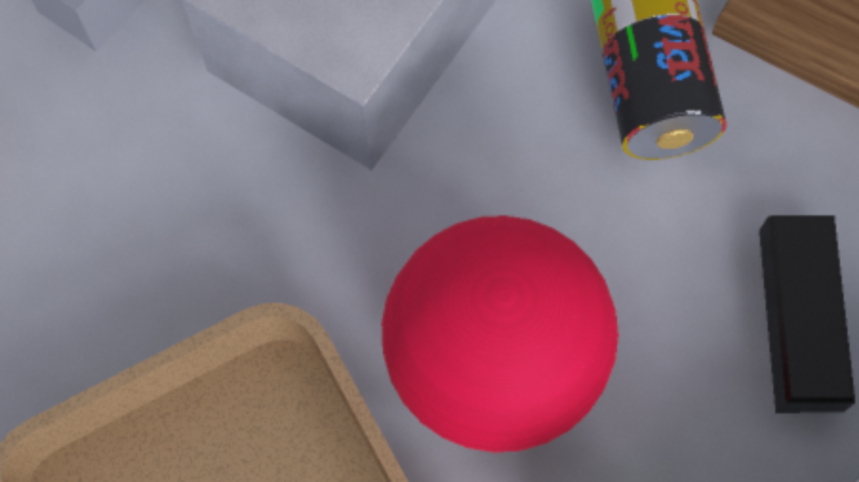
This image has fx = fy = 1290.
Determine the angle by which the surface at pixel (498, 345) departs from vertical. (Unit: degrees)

67°

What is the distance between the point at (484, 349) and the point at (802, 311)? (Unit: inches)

4 inches

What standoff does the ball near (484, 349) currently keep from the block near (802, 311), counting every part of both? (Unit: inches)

2 inches

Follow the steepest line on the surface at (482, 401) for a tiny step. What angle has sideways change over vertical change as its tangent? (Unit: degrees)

40°

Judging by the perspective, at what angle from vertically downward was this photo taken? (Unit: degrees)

21°

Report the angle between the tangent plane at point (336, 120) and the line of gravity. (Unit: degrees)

0°

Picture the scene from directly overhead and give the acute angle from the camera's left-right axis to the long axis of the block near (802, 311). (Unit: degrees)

90°

